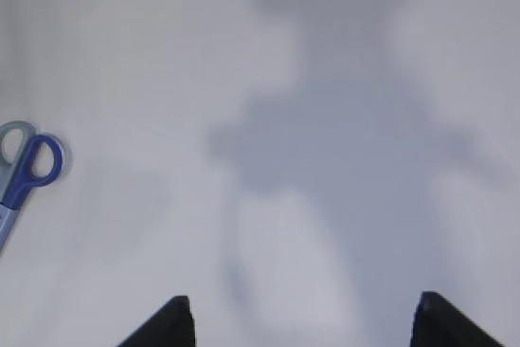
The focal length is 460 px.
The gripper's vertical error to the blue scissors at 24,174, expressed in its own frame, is 3.5 cm down.
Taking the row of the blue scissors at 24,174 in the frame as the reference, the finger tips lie below it.
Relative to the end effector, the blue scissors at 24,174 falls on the left.
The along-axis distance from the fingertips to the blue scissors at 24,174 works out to 20.0 cm.
